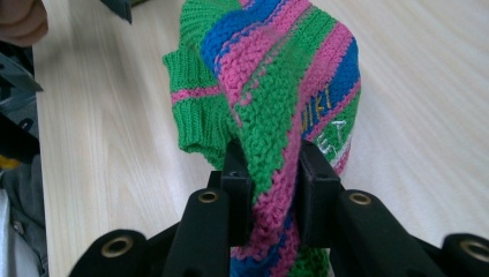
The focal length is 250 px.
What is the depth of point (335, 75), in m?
0.124
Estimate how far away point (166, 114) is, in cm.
22.3
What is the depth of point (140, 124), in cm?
22.5
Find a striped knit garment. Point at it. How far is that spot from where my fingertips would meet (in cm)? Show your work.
Where the fingertips would meet: at (264, 153), depth ≈ 11.2 cm
Striped knit garment: at (277, 87), depth ≈ 8.5 cm
Ahead = object depth - fingertip depth = 8.5 - 11.2 = -2.7 cm
Right of the fingertips ≈ 0.2 cm
Down from the fingertips ≈ -2.4 cm
Total distance = sqrt(ahead^2 + right^2 + down^2) = sqrt((-2.7)^2 + 0.2^2 + (-2.4)^2) = 3.6 cm
